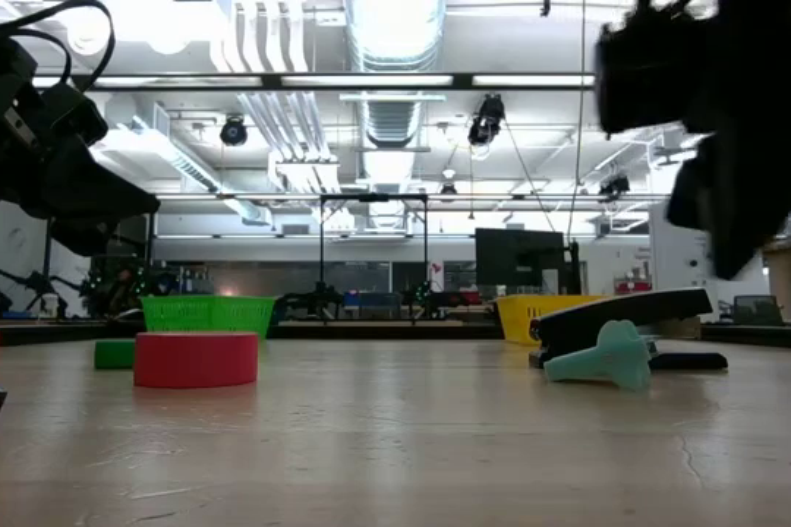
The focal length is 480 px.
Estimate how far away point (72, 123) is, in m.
0.415
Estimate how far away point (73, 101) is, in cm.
40.4
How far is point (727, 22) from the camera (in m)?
0.227
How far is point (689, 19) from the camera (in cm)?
23.3
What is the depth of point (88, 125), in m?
0.430
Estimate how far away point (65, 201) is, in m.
0.370
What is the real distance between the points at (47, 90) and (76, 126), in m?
0.034
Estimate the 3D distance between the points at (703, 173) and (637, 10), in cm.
8.8
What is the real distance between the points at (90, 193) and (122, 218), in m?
0.031
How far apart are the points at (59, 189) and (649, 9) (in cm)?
41.0
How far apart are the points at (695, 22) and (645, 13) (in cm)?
2.8
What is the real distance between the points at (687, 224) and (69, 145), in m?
0.451
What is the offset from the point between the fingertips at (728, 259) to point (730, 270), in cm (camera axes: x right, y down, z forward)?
0.7, 0.4, 0.9
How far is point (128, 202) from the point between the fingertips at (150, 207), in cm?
1.7
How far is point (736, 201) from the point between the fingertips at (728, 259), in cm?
2.6
